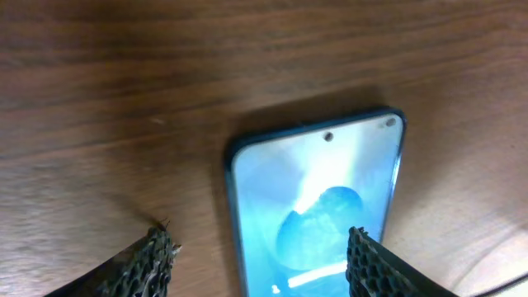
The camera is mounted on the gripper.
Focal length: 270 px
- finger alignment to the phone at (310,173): Right by 0.7 inches / up by 0.8 inches
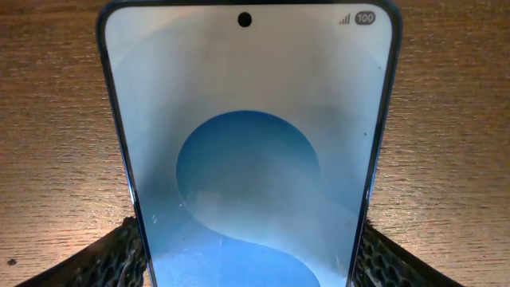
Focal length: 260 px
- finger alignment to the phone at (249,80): Left by 0.0 inches / up by 2.3 inches
